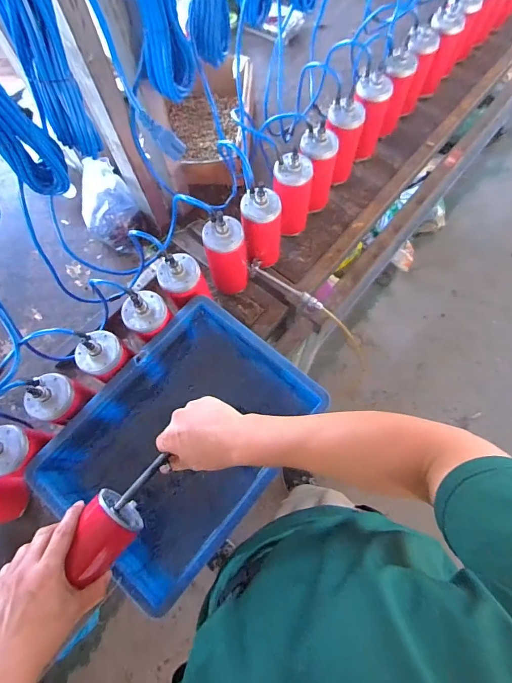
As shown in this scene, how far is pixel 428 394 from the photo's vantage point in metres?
1.50

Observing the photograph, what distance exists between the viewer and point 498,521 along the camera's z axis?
28.0cm

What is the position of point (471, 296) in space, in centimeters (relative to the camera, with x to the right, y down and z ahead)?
(100.1, -20.8, 170.2)

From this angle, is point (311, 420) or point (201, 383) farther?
point (201, 383)

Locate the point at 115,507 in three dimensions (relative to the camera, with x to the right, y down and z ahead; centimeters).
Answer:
(-17.9, 21.1, 46.6)

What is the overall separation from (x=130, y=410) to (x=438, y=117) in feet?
3.56

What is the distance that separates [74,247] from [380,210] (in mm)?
732

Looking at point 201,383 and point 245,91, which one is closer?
point 201,383

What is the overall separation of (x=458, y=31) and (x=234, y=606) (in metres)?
1.20

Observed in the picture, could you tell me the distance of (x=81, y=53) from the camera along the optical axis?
19.20 inches

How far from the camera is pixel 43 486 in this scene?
0.55 metres

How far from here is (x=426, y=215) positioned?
1.63 m

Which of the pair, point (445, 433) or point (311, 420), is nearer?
point (445, 433)

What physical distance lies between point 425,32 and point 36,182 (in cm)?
88.0

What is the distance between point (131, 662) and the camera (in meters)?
1.19

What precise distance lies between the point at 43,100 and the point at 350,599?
613mm

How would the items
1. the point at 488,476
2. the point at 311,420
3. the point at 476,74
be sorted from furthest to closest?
the point at 476,74 > the point at 311,420 > the point at 488,476

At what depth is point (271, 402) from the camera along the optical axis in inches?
25.86

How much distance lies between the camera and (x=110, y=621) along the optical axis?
4.029 ft

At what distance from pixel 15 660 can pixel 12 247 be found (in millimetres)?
812

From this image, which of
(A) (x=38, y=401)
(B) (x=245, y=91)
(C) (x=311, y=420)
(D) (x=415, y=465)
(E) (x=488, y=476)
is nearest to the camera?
(E) (x=488, y=476)

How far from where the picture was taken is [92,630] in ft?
3.98

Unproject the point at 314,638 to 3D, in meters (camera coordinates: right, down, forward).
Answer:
(0.042, 0.214, 0.264)
